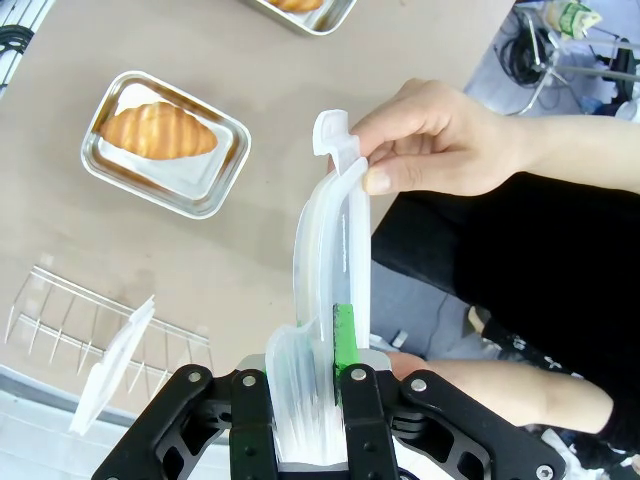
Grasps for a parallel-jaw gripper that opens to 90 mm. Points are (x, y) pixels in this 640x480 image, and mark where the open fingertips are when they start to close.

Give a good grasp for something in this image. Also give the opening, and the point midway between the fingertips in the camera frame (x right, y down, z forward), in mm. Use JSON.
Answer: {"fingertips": [[156, 215], [171, 180]], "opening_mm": 49, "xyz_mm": [-196, -62, 424]}

